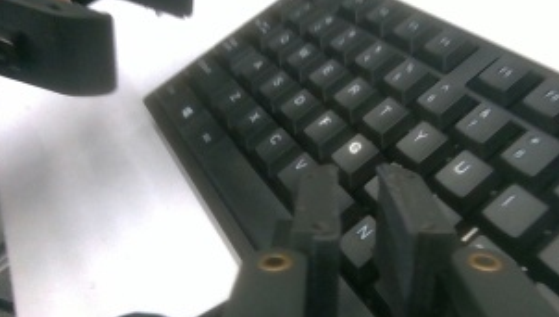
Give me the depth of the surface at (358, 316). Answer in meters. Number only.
0.111
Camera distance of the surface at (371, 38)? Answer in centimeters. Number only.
17.6
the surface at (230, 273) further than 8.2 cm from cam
yes
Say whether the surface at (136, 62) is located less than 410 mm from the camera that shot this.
yes
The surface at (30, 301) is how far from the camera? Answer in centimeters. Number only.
18.5
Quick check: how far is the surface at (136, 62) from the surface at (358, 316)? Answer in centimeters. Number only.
23.0
